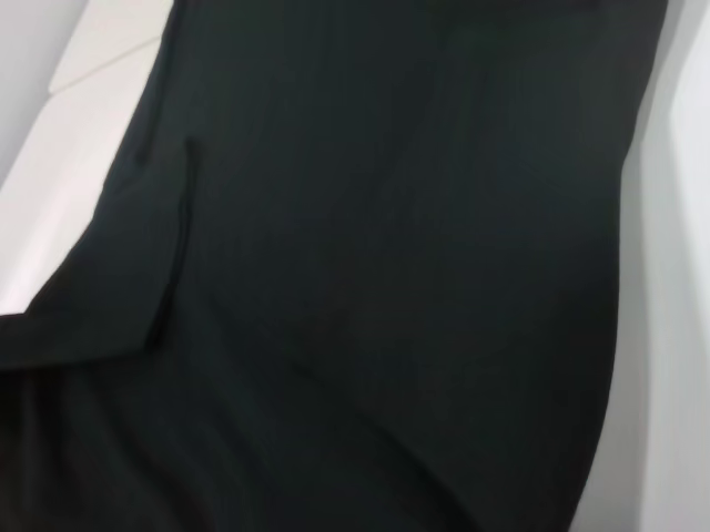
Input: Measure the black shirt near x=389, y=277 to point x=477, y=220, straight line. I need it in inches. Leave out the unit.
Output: 2.0
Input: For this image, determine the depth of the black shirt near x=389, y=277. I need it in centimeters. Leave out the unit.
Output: 32.7
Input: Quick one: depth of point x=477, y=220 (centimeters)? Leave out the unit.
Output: 30.6
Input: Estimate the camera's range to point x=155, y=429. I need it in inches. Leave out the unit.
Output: 15.1
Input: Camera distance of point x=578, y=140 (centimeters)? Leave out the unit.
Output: 29.3
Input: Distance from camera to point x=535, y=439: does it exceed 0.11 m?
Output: yes
